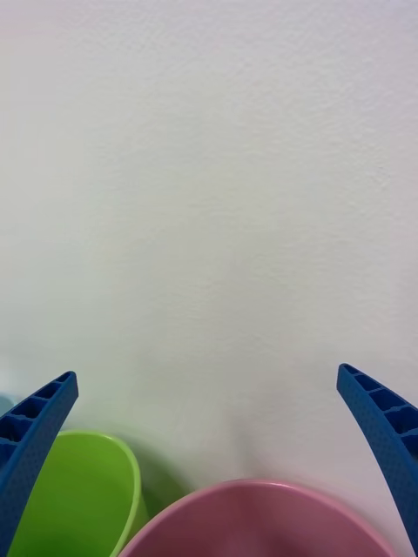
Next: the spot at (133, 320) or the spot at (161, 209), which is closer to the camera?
The spot at (161, 209)
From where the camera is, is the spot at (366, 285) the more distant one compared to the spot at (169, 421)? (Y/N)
N
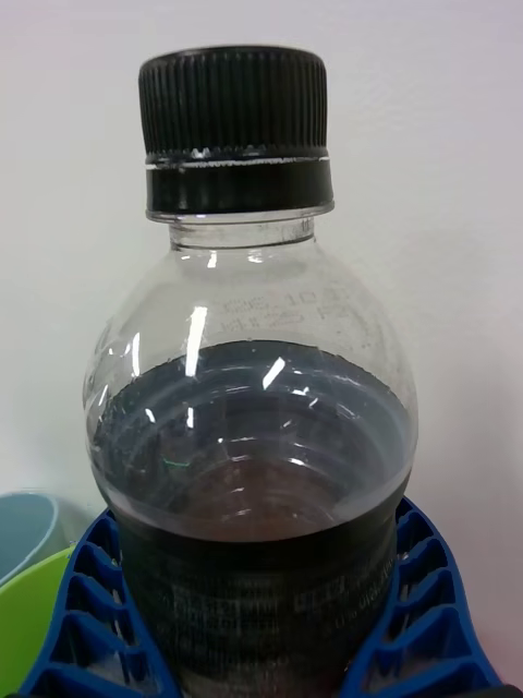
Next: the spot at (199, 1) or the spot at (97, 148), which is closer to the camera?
The spot at (199, 1)
